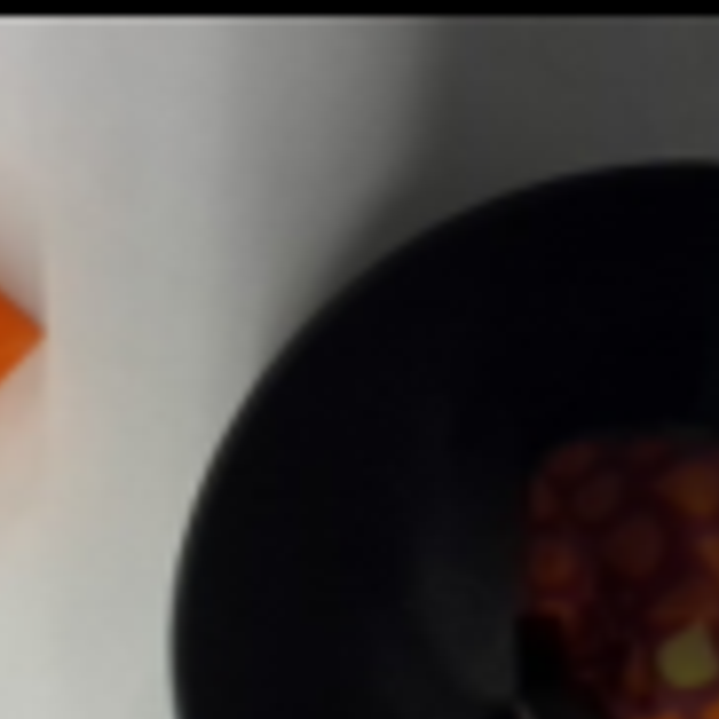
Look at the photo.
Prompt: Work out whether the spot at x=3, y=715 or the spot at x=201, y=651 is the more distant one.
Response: The spot at x=3, y=715

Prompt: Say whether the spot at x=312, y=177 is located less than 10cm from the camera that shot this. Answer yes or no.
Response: No

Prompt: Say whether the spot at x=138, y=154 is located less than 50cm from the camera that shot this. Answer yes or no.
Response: Yes

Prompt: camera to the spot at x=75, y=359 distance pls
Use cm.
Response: ~22.3cm

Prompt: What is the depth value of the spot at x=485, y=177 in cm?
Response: ~21.4cm

